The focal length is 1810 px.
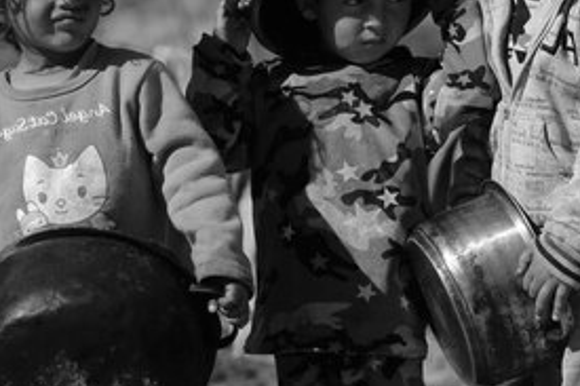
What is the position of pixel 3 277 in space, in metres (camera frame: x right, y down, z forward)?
(-0.59, 0.17, 3.77)

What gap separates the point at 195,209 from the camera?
3.95 meters

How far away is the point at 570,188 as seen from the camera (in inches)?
150

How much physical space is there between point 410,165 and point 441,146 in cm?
12

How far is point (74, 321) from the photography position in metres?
3.66

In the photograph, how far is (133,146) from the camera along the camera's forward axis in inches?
159

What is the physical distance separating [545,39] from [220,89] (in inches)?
30.6

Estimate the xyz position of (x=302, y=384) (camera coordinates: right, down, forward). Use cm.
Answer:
(3, 45, 428)

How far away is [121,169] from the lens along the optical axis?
13.2 feet

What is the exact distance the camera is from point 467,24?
423 centimetres

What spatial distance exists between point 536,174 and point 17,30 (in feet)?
3.98

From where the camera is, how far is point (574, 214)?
3.79m

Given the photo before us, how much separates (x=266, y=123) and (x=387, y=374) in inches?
25.7

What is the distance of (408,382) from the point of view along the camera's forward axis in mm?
4237

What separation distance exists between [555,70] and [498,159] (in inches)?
10.4

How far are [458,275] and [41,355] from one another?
892mm

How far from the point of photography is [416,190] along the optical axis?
4.22 meters

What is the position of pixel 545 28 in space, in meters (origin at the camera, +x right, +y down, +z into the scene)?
(0.56, -0.36, 3.99)
